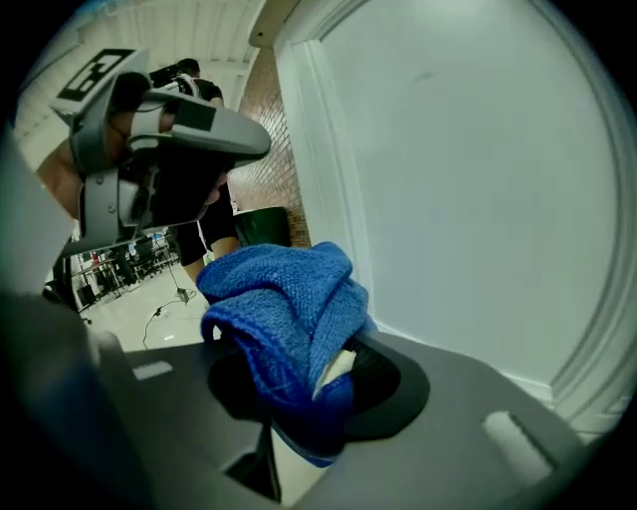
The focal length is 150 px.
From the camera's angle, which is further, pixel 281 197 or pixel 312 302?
pixel 281 197

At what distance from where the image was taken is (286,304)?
71mm

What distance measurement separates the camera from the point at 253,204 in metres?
2.210

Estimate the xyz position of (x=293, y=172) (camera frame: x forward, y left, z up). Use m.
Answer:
(1.054, 0.214, 0.609)

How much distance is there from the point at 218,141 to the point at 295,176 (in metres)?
1.091

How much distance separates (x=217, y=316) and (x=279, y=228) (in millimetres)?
1347

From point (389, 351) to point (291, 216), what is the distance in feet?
4.357

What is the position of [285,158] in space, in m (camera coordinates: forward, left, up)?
(1.083, 0.292, 0.760)

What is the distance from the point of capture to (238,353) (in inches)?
2.37

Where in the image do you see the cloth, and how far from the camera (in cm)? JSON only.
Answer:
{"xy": [284, 299], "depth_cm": 7.1}

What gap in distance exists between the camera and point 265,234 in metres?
1.289

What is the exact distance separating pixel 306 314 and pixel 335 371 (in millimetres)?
42

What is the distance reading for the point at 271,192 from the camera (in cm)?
151.1

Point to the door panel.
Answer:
(478, 179)

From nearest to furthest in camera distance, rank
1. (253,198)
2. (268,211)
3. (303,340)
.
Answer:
1. (303,340)
2. (268,211)
3. (253,198)

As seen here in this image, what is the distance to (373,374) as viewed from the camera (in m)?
0.068

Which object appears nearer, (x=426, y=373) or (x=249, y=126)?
(x=426, y=373)

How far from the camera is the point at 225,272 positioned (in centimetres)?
7.7

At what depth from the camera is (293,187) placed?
1124 mm
